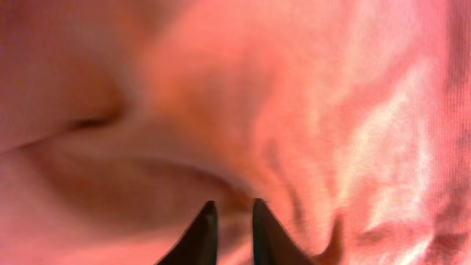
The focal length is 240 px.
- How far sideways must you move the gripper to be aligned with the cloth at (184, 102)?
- left by 20 millimetres
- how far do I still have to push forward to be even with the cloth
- 23 millimetres
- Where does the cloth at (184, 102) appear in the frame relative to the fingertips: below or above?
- above
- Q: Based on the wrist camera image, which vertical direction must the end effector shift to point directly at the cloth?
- up
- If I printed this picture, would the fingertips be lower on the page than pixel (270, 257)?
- no
